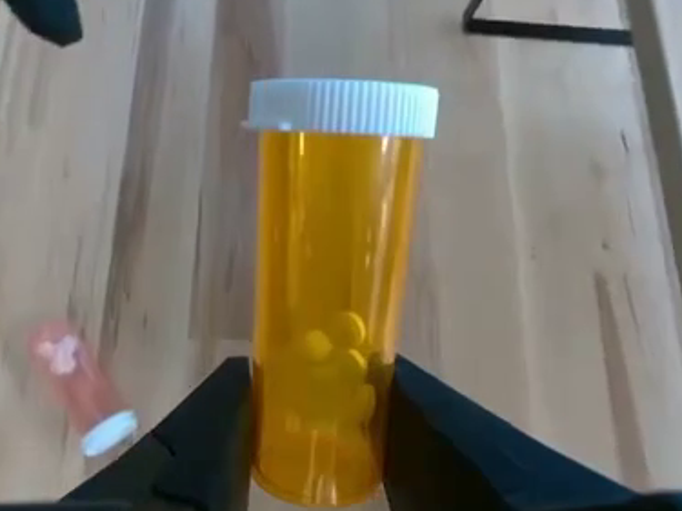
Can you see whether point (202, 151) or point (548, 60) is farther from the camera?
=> Point (548, 60).
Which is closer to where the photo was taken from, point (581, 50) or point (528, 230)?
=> Point (528, 230).
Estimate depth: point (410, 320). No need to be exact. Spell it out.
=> Thirty-two centimetres.
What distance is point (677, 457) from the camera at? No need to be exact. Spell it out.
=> Thirty-two centimetres.
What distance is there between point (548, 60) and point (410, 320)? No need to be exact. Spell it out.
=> Twenty centimetres.
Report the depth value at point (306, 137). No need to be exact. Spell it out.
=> Nine centimetres.
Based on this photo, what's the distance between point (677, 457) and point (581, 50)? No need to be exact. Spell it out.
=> Twenty-five centimetres.
